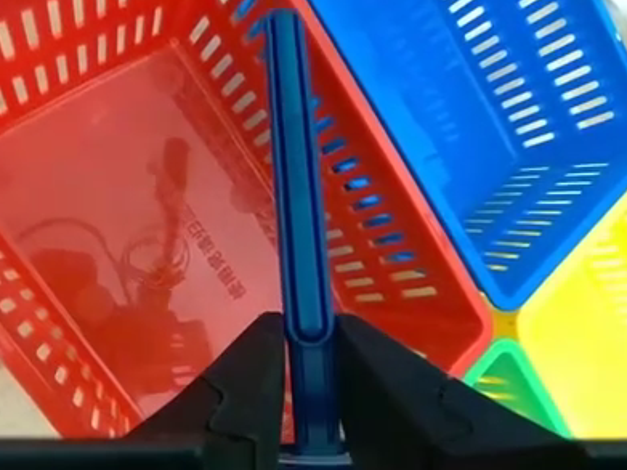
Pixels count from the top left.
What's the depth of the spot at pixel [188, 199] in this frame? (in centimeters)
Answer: 17.6
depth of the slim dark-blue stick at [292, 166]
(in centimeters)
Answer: 10.5
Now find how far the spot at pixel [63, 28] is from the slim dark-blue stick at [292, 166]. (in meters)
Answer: 0.081
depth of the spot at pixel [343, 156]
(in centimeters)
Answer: 16.0
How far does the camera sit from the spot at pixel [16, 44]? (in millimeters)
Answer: 126
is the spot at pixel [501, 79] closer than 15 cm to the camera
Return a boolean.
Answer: False
